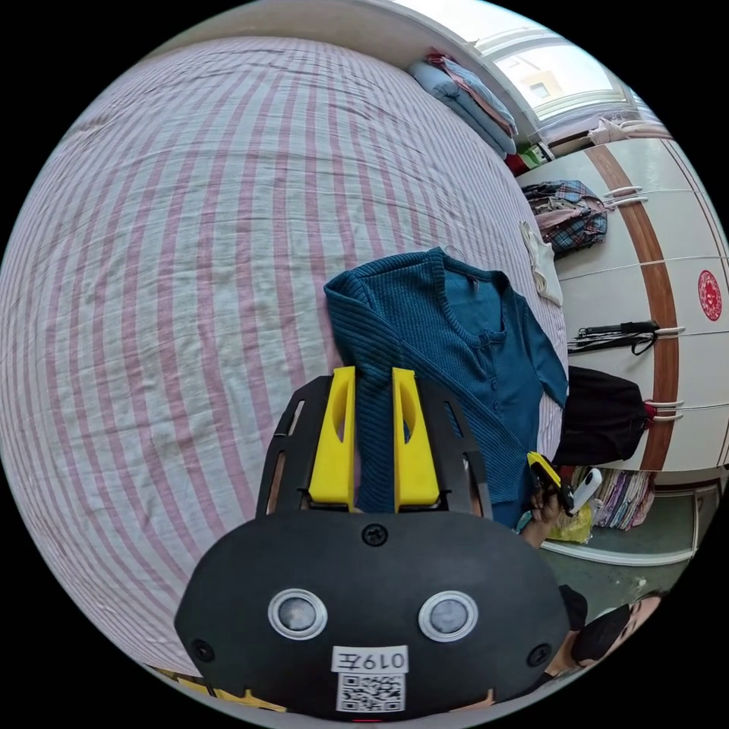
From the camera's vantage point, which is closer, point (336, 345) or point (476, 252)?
point (336, 345)

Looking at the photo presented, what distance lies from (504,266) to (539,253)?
0.52 m

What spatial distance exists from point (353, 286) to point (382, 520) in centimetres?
24.4

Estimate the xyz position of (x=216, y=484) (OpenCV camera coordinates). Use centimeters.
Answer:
(-16.4, 12.3, 17.6)

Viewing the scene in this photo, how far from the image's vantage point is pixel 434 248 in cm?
31.5

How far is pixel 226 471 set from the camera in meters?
0.18

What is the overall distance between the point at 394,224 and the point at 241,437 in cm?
37.7

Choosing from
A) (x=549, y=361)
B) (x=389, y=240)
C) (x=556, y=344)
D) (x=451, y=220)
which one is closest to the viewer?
(x=389, y=240)

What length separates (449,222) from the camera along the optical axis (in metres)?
0.39

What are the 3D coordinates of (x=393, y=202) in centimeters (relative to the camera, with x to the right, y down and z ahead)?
(4.6, -29.5, 30.6)

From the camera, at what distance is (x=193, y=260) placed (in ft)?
0.55

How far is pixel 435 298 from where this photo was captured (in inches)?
12.94

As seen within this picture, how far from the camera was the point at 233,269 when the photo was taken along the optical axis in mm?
197

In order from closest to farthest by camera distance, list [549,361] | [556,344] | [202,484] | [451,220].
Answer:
[202,484] < [451,220] < [549,361] < [556,344]

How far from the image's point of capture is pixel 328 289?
0.24 metres

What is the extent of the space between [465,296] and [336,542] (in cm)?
44.0

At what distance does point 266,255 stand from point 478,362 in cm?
40.4

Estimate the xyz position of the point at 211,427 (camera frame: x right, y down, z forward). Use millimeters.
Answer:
(-161, 60, 181)

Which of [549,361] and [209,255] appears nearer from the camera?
[209,255]

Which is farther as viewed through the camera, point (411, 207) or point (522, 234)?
point (522, 234)

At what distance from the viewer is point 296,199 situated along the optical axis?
23.0 cm

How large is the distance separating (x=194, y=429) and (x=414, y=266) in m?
0.36

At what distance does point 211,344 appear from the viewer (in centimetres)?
18.5
